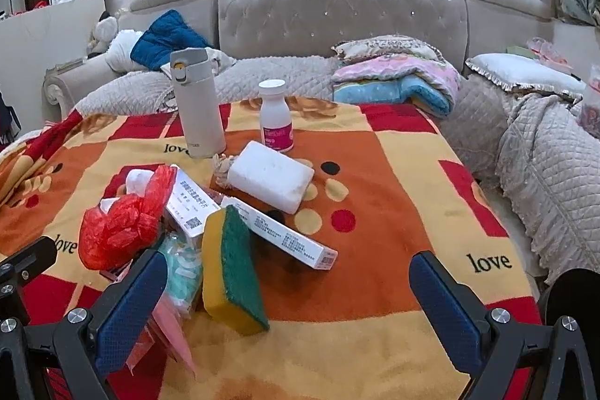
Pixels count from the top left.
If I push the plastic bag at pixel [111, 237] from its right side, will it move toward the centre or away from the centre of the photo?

away from the centre

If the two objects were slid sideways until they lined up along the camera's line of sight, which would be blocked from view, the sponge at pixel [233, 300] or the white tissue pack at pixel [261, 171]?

the white tissue pack

